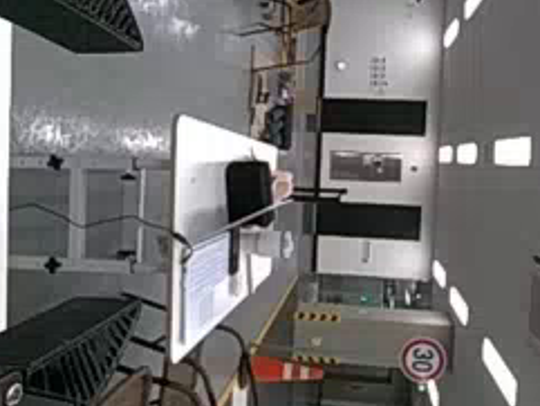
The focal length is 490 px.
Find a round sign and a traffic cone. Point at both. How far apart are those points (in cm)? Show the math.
Round sign: at (424, 357), depth ~ 472.7 cm
Traffic cone: at (276, 371), depth ~ 461.4 cm
Gap across the image ~ 143.8 cm
Depth gap = 472.7 - 461.4 = 11.3 cm
Distance = sqrt(gap across the image**2 + depth gap**2) = sqrt(143.8**2 + 11.3**2) = 144.2 cm
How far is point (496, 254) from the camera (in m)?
5.60
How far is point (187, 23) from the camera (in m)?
2.97
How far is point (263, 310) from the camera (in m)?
6.20
